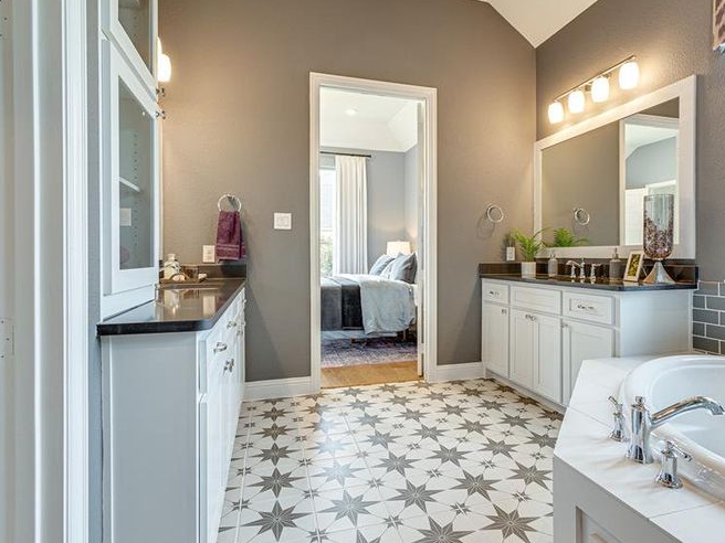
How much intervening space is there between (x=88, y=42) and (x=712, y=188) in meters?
2.74

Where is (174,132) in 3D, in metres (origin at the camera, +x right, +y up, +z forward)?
(-1.26, 0.95, 3.05)

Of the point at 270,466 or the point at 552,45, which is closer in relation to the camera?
the point at 270,466

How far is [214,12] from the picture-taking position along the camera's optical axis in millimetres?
3078

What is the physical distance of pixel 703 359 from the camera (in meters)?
1.71

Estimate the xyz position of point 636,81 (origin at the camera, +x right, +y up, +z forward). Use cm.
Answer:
(174, 121, 260)

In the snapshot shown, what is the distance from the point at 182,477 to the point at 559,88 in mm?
3567

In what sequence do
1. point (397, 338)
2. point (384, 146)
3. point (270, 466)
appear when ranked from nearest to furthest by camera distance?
point (270, 466)
point (397, 338)
point (384, 146)

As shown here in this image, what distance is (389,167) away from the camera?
7.64 metres

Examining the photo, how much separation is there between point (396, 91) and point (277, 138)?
995 millimetres

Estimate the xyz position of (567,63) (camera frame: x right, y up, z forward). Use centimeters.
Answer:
(161, 163, 324)

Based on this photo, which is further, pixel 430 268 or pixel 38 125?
pixel 430 268

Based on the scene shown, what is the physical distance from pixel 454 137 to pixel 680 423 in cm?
260

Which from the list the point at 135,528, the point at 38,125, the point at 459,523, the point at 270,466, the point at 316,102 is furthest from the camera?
the point at 316,102

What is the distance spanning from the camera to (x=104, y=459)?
4.08ft

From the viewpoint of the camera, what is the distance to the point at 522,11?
3.38 m

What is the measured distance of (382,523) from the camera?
172cm

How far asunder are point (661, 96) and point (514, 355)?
1904 millimetres

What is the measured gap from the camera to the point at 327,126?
716 cm

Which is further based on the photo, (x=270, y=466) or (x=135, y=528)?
(x=270, y=466)

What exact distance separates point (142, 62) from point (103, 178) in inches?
23.7

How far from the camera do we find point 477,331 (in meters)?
3.57

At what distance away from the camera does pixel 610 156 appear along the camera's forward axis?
9.44 ft
